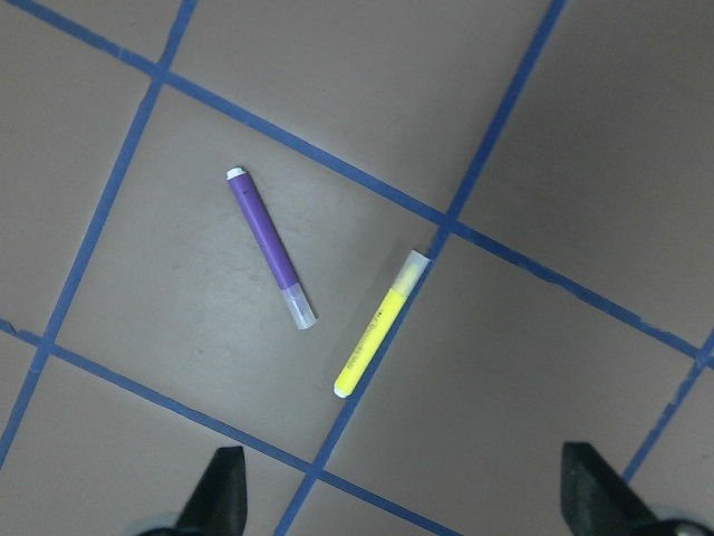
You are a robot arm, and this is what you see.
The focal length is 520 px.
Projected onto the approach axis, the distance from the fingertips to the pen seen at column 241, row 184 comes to 228 millimeters.
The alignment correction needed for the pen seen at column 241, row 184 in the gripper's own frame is 99 millimeters to the left and 96 millimeters up.
